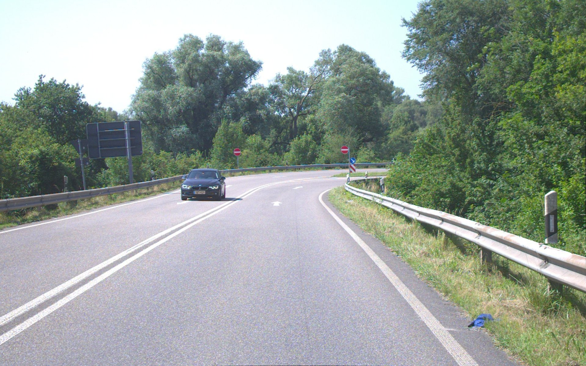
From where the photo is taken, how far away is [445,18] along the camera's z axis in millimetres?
67875

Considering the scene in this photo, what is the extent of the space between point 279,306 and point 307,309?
0.32 meters

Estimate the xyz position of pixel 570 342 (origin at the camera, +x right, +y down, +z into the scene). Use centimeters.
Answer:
(235, 136, 878)

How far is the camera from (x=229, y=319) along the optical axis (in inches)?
411

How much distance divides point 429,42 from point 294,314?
62.8m

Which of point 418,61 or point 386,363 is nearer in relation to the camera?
point 386,363

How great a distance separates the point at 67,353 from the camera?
855cm

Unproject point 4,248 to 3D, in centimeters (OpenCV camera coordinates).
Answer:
(-517, 124, 1888)

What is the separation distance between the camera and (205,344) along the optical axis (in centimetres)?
897

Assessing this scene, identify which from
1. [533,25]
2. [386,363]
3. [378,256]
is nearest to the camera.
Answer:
[386,363]

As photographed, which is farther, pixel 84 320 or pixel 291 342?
pixel 84 320

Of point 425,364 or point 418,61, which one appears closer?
point 425,364

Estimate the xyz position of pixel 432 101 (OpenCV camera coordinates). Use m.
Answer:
(9.29, -5.09, 68.93)

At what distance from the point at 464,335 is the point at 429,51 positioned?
2379 inches

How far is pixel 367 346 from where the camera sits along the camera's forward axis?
8895 millimetres

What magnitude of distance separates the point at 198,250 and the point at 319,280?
5.02 metres

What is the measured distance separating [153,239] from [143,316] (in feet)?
33.8

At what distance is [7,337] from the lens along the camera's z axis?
362 inches

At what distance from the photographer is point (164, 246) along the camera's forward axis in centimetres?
1922

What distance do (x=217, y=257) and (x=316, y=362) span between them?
904cm

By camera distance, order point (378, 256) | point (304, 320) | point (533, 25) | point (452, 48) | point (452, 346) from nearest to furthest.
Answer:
point (452, 346) < point (304, 320) < point (378, 256) < point (533, 25) < point (452, 48)

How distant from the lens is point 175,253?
1778 centimetres

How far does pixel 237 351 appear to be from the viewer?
861 centimetres
